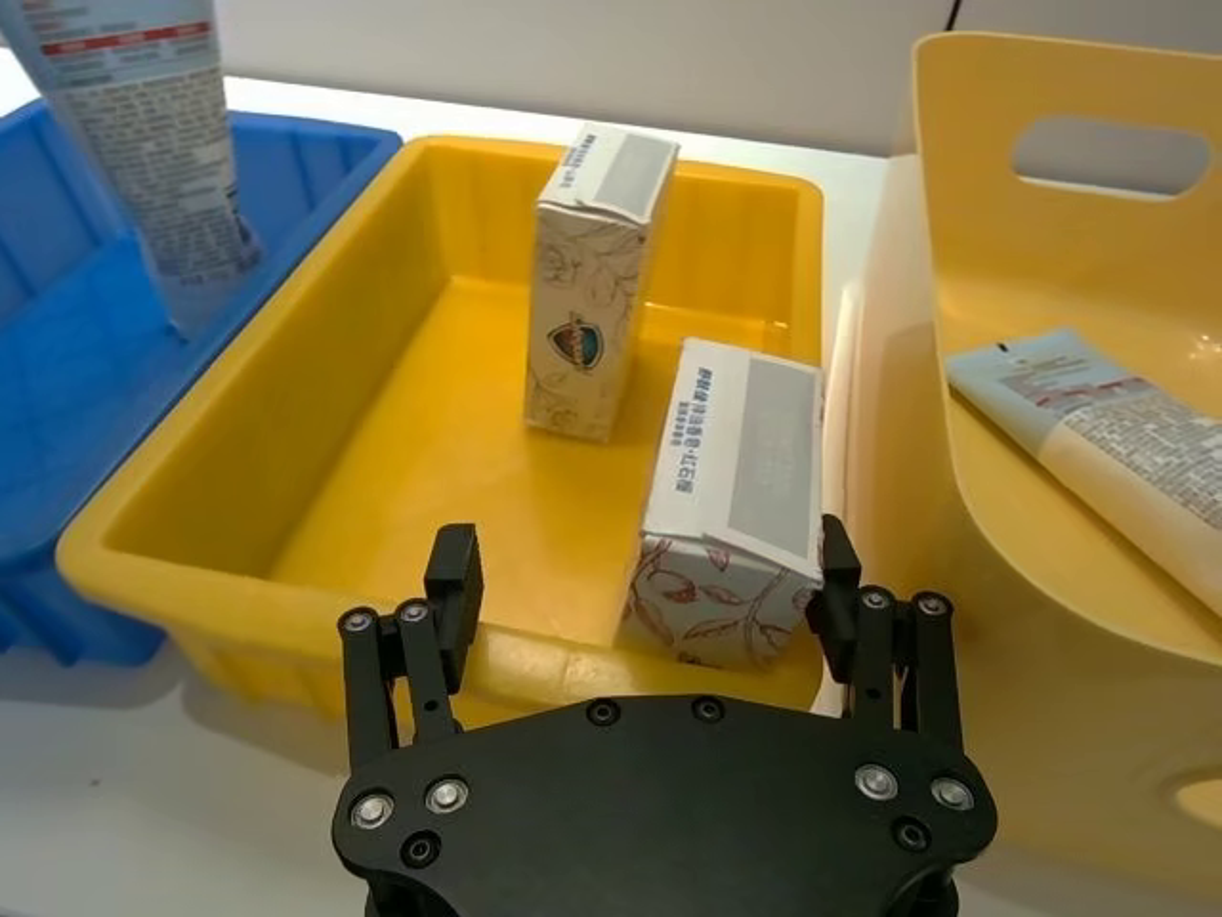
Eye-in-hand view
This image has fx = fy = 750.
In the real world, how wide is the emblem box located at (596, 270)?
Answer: 3.5 cm
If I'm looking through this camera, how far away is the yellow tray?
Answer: 23.8 cm
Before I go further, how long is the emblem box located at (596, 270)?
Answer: 10.8 cm
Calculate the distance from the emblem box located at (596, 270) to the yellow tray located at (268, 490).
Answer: 12.5 cm
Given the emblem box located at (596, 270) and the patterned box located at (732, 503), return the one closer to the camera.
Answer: the patterned box
